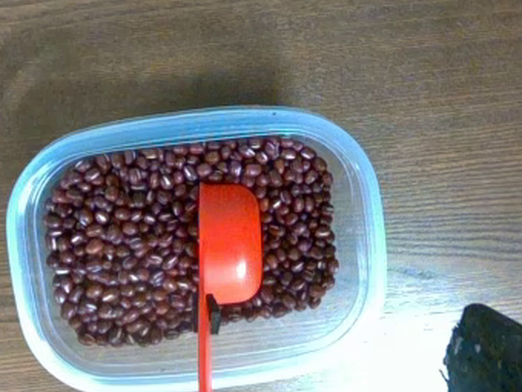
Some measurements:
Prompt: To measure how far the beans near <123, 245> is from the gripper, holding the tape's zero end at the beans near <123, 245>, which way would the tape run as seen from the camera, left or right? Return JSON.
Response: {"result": "right"}

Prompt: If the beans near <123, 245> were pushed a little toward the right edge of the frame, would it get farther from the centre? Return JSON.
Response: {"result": "no"}

